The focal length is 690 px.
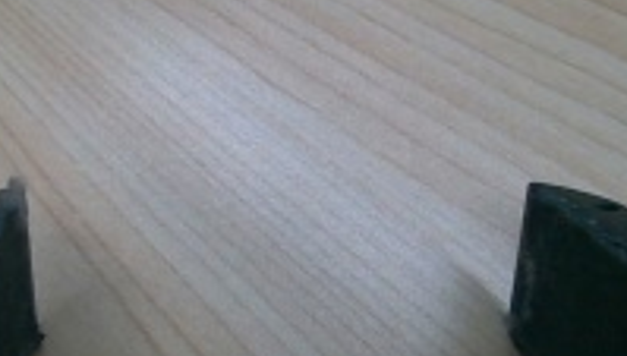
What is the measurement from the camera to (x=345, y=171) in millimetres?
124

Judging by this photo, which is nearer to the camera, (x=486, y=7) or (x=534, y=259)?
(x=534, y=259)

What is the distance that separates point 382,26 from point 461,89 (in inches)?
0.81

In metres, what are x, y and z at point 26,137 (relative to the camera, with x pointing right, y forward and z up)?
(-0.051, 0.117, 0.007)

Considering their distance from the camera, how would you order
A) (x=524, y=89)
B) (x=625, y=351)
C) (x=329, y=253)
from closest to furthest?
(x=625, y=351) → (x=329, y=253) → (x=524, y=89)

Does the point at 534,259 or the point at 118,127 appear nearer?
the point at 534,259

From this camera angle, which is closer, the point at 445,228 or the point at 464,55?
the point at 445,228

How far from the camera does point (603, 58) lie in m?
0.15

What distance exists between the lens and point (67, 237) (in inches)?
4.29

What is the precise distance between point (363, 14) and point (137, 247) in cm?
6.9

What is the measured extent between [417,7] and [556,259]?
7.6cm

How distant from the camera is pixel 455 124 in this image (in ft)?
0.44

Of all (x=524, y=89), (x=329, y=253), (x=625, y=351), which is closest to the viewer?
(x=625, y=351)

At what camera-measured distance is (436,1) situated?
5.86 inches

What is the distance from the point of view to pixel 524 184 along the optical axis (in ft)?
0.42

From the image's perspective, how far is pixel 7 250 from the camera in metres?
0.08

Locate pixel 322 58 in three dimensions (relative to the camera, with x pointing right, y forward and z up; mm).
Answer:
(1, 136, 24)

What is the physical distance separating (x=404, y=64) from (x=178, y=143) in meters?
0.05

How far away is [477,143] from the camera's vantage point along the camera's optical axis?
0.13 meters

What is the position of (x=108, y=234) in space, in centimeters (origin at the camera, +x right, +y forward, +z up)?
(-3.4, 11.0, -0.9)

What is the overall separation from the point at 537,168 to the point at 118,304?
7.9cm

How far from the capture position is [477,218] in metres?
0.12

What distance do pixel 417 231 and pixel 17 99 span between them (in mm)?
76
